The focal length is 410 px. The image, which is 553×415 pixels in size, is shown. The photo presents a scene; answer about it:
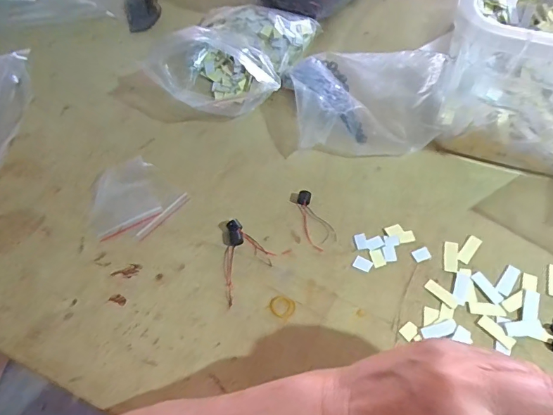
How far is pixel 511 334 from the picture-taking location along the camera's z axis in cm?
31.1

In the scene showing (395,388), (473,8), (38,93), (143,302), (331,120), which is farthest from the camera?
(38,93)

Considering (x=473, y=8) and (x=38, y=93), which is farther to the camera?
(x=38, y=93)

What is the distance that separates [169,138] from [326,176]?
170 millimetres

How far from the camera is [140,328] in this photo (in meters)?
0.324

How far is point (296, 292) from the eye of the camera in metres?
0.335

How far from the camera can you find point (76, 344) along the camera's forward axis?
320 millimetres

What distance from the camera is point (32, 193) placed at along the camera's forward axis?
0.395 metres

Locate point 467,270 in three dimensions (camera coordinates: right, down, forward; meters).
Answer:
(0.160, 0.053, 0.339)

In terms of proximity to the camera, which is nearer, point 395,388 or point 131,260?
point 395,388

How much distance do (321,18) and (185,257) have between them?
1.106 ft

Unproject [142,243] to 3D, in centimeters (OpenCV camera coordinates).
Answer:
(-12.1, 3.2, 36.4)

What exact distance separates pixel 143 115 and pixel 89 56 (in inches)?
4.79

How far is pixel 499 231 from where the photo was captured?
1.172 feet

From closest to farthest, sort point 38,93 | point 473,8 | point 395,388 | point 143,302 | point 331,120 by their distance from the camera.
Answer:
1. point 395,388
2. point 473,8
3. point 143,302
4. point 331,120
5. point 38,93

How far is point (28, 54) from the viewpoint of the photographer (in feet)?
1.519

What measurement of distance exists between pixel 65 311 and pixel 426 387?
0.283m

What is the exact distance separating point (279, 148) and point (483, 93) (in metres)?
0.210

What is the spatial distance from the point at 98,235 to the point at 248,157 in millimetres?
160

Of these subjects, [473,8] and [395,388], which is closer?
[395,388]

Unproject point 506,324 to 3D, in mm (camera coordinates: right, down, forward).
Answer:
(178, 91, 315)

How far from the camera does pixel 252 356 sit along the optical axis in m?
0.310

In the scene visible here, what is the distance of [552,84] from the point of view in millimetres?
421
